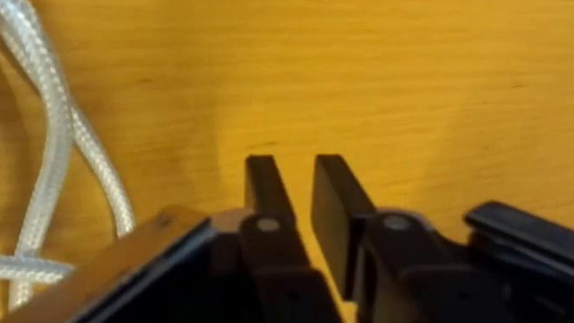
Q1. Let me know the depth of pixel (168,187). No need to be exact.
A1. 19 centimeters, roughly.

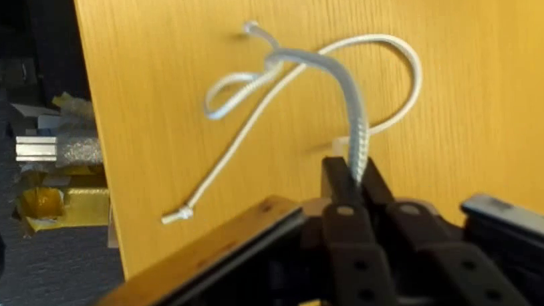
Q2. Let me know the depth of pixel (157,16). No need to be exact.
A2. 39 centimeters, roughly.

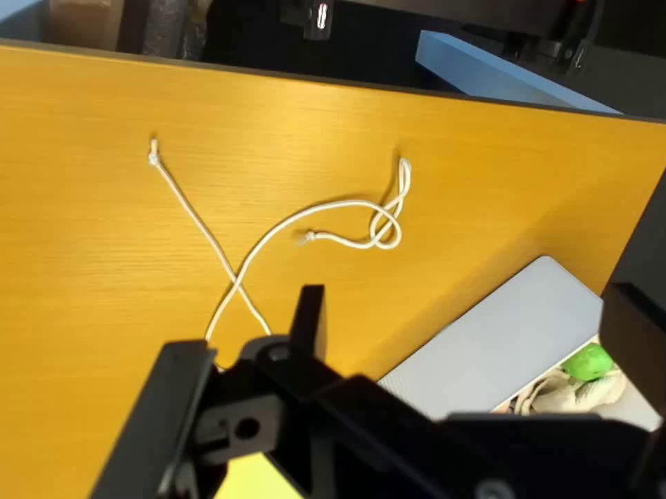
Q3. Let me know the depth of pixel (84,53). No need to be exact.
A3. 47 centimeters, roughly.

